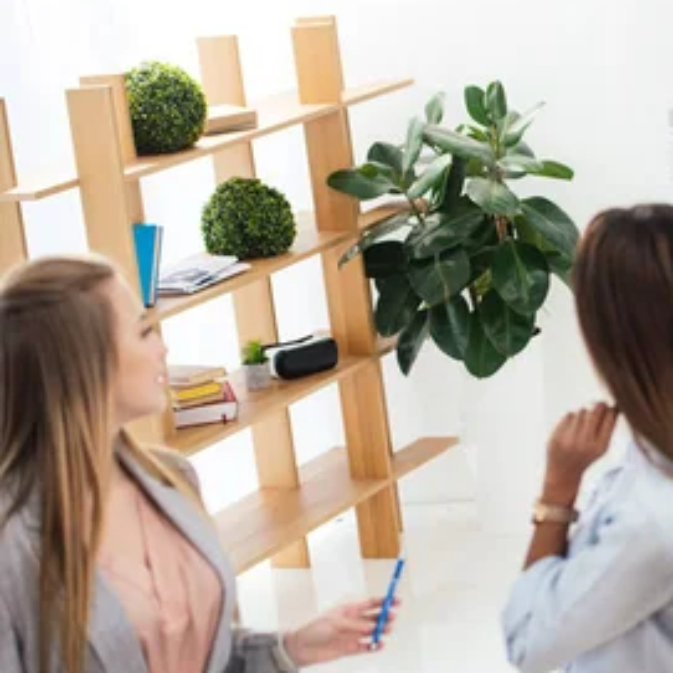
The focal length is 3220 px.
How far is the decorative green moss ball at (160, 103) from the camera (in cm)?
752.3
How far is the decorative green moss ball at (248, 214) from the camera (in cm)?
809.3
